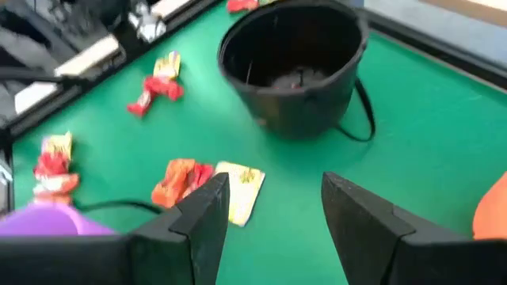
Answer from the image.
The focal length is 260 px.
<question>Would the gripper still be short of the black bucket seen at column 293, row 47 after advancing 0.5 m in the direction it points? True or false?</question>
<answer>False.</answer>
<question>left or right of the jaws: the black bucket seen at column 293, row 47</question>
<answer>Right.</answer>
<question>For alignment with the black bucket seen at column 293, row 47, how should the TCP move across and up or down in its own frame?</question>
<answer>0.053 m to the right / 0.052 m up.</answer>
